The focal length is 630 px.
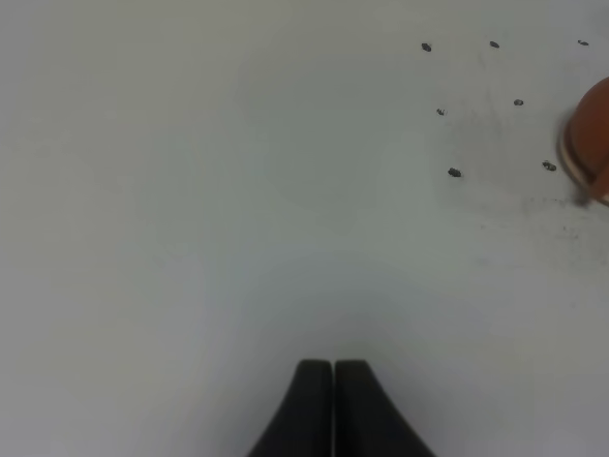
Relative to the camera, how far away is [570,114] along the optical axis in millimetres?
500

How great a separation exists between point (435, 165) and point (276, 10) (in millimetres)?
237

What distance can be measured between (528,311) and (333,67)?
26.8cm

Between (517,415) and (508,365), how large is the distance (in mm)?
30

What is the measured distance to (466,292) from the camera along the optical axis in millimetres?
406

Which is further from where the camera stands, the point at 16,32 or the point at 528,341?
the point at 16,32

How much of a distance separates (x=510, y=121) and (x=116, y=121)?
312 mm

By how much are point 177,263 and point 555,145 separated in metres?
0.296

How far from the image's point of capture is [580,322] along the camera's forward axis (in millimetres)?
394

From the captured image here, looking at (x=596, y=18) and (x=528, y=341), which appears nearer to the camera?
(x=528, y=341)

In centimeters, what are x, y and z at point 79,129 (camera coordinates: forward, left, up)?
(49.6, 17.5, 7.7)

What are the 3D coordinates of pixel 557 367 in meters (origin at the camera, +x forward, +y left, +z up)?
(0.375, -0.150, -0.083)

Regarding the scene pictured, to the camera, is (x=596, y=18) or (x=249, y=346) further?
(x=596, y=18)

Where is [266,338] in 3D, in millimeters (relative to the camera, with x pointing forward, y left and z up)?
(381, 23, -67)

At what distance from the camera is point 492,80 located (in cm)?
53.1

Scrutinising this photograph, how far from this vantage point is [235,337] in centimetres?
38.2

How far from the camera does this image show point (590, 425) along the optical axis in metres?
0.353

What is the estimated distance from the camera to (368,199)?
45.4cm

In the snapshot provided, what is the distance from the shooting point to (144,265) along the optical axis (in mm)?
416

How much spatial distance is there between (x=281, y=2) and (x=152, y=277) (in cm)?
32.4

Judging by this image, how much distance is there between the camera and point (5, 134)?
19.52 inches
